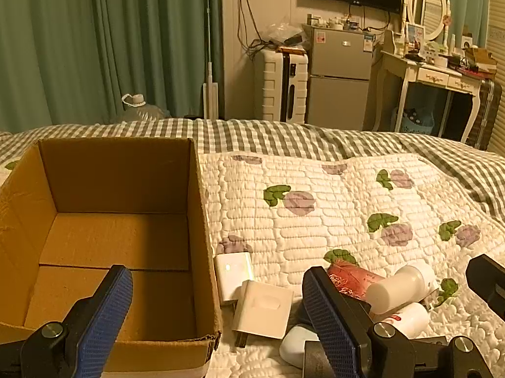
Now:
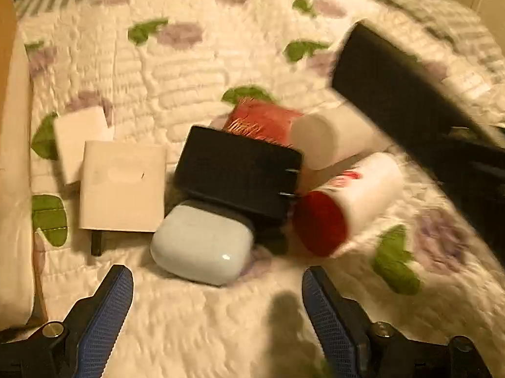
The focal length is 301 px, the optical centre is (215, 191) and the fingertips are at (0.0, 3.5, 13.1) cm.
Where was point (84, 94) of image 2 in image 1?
[233, 238]
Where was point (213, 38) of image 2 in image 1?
[321, 206]
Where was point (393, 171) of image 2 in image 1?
[422, 315]
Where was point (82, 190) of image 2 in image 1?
[240, 308]
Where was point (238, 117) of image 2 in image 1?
[333, 272]
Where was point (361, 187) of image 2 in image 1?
[400, 324]
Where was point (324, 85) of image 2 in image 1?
[390, 252]
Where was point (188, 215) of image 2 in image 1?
[304, 333]
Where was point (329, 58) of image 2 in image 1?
[396, 229]
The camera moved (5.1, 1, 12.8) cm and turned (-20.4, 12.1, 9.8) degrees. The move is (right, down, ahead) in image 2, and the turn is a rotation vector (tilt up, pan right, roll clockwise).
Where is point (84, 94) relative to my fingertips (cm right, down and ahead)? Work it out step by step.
Same point in image 1: (233, 238)
Lens distortion: too large to triangulate
Estimated depth ~ 21.9 cm
Right of the camera ~ -10.7 cm
Down from the camera ~ -7.9 cm
From the fingertips = (right, down, depth) - fingertips = (-10.7, -7.9, 21.9) - (0.0, 3.5, 13.1) = (-10.7, -11.4, 8.8) cm
Is that point where the fingertips would close? no
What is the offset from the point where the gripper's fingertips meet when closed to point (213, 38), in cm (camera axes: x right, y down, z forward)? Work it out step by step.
Same point in image 1: (321, 206)
Lens distortion: too large to triangulate
Estimated depth ~ 25.7 cm
Right of the camera ~ -0.1 cm
Down from the camera ~ -14.4 cm
From the fingertips = (right, down, depth) - fingertips = (-0.1, -14.4, 25.7) - (0.0, 3.5, 13.1) = (-0.1, -17.9, 12.6) cm
Is that point where the fingertips would close? no
